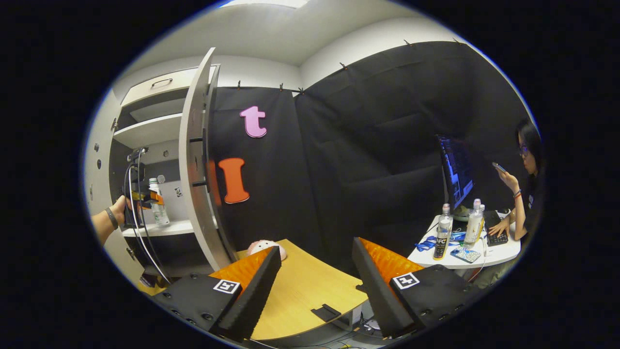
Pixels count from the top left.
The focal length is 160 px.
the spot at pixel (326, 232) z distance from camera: 1.197 m
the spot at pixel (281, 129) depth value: 1.172 m
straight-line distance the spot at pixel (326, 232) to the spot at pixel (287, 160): 0.733 m
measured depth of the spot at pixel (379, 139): 0.857 m
